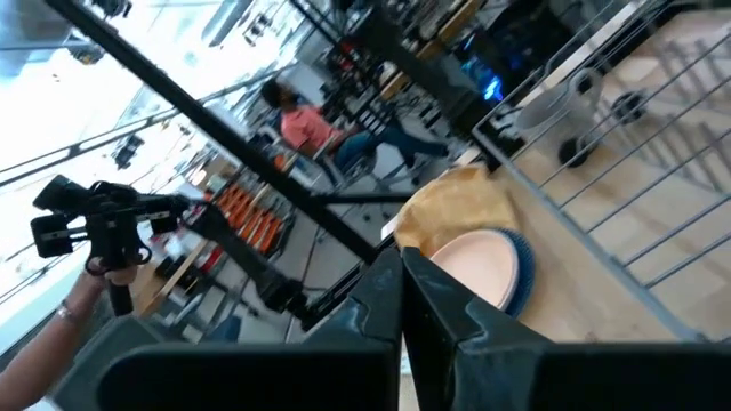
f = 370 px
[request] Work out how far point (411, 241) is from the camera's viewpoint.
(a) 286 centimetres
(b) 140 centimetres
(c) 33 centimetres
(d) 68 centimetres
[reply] d
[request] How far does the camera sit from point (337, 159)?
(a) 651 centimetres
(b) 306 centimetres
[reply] b
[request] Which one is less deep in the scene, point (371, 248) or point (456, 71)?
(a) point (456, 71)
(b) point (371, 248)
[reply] b
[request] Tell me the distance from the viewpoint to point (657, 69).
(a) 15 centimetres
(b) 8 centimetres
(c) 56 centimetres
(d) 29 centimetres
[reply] c
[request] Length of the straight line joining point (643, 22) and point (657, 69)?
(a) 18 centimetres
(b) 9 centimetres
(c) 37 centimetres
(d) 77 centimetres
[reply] a
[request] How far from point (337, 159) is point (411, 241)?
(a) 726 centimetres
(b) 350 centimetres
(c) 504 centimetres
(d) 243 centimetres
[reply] d
